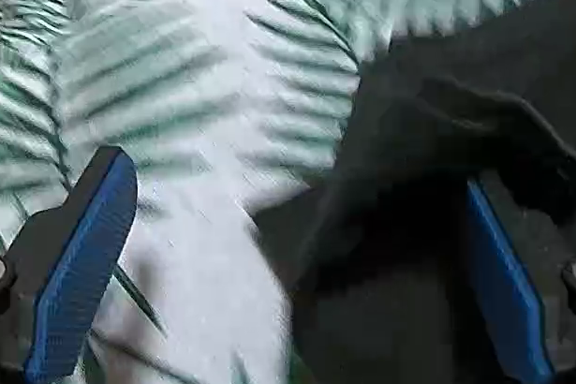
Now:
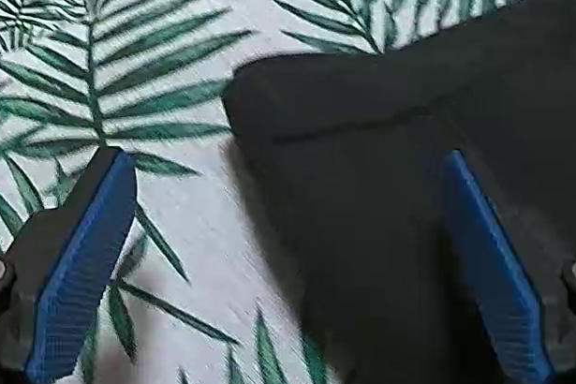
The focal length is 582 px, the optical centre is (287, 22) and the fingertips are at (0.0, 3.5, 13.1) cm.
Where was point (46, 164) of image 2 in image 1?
[7, 206]
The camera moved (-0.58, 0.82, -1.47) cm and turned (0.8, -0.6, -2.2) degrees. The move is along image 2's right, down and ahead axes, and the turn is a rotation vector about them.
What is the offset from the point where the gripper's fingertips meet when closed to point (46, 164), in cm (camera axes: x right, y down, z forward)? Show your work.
Same point in image 1: (7, 206)
Lens distortion: too large to triangulate
Depth by eye ≈ 15.7 cm
Right of the camera ≈ -7.1 cm
Down from the camera ≈ 4.2 cm
Offset = (right, down, depth) − fingertips = (-7.1, 4.2, 15.7) − (0.0, 3.5, 13.1) = (-7.1, 0.7, 2.6) cm
Is that point where the fingertips would close? no
